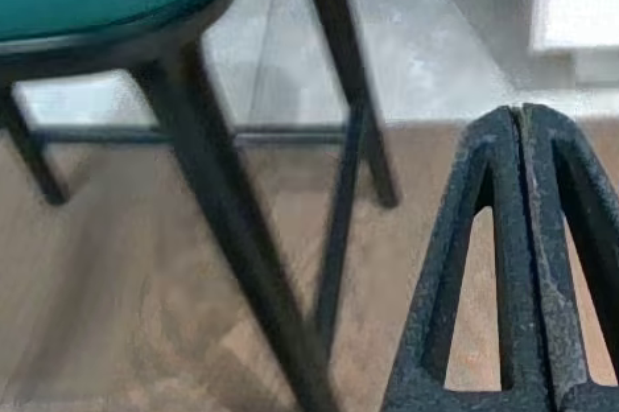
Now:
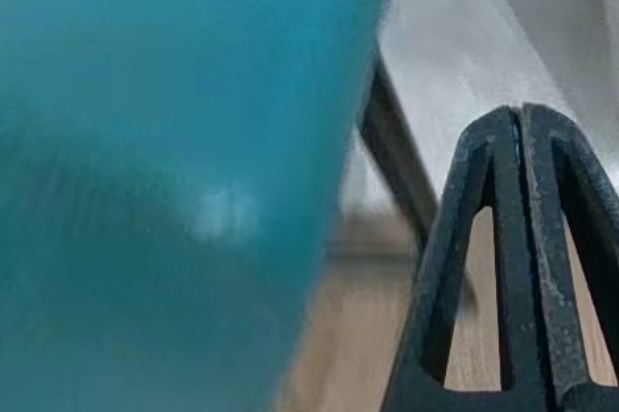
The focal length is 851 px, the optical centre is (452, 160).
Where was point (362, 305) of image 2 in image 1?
[290, 200]
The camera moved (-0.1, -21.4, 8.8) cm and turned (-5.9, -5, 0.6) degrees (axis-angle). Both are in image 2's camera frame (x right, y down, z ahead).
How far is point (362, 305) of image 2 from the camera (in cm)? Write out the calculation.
In image 1: (290, 200)
Lens distortion: small
Corrected for the turn = (290, 200) rotated by (5.9, 5, -0.6) degrees = (366, 114)
Disparity in y = 114 - 305 = -191 px
Pixels from centre = 114 - 160 = -46 px
Depth = (focal length * move down - pixels from centre * move ahead) / disparity = (851 * (-21.4) - (-46) * 8.8) / (-191) = (-18211.4 - (-404.8)) / (-191) = -17806.6 / (-191) = 93.2 cm
